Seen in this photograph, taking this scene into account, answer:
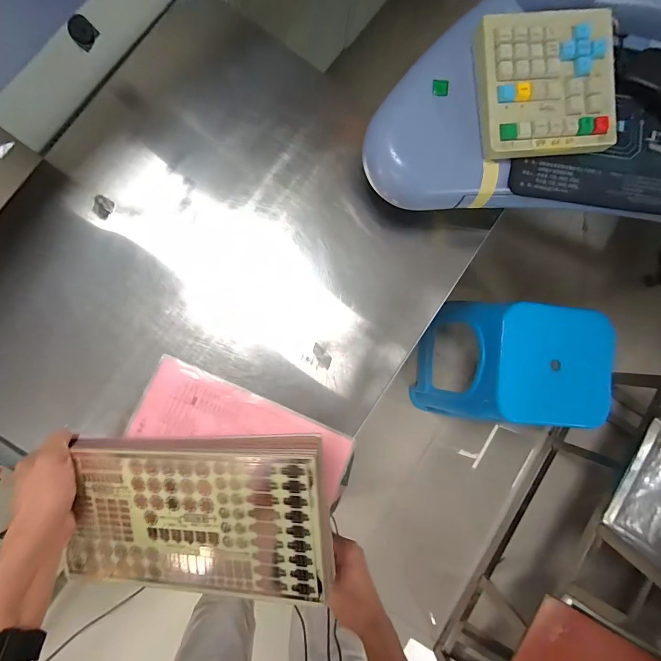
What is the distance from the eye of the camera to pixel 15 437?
461 millimetres

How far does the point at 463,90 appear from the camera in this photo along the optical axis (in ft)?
1.408

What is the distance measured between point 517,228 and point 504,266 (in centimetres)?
14.2

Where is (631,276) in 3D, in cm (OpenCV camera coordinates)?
(115.3, -20.7, 129.7)

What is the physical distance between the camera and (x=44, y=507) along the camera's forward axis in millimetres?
332

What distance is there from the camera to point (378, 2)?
1.026 m

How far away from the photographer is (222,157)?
0.513 m

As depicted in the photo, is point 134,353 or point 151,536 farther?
point 134,353

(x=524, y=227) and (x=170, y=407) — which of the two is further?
(x=524, y=227)

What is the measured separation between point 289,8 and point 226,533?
1.091 meters

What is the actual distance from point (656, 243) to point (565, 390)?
36.26 inches

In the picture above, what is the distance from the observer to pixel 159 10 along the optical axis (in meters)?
0.510

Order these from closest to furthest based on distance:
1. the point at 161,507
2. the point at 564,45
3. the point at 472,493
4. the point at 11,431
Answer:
the point at 161,507 → the point at 564,45 → the point at 11,431 → the point at 472,493

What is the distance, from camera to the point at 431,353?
106.0 centimetres

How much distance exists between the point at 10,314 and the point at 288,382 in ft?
1.315

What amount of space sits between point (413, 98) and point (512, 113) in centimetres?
12.1

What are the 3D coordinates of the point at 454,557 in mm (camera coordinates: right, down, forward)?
(459, 835, 1241)

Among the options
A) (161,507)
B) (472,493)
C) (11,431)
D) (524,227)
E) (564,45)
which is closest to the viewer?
(161,507)

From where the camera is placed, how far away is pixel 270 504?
1.093ft

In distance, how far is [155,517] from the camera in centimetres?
36.2

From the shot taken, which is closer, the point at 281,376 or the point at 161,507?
the point at 161,507

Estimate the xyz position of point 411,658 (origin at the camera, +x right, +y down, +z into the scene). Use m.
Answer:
(0.257, 1.032, 1.060)

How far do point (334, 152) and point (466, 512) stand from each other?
1.497 m
